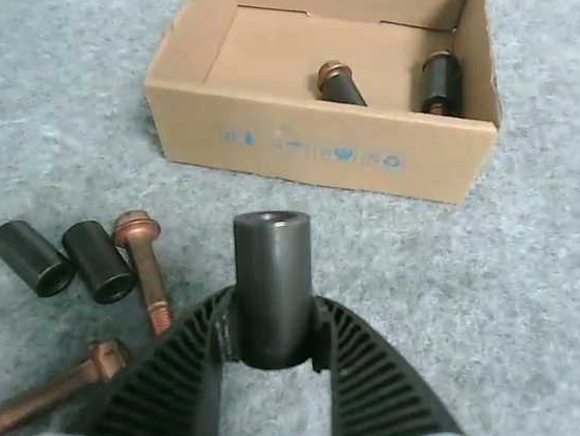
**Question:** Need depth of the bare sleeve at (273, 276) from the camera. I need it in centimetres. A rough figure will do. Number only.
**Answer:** 11

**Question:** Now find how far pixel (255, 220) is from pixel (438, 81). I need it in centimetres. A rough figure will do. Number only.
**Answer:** 19

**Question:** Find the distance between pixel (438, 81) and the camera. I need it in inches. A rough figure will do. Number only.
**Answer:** 10

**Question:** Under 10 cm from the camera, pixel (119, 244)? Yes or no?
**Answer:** No

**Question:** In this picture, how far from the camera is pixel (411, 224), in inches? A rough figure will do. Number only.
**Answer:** 9

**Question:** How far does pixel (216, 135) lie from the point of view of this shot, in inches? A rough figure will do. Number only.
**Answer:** 9

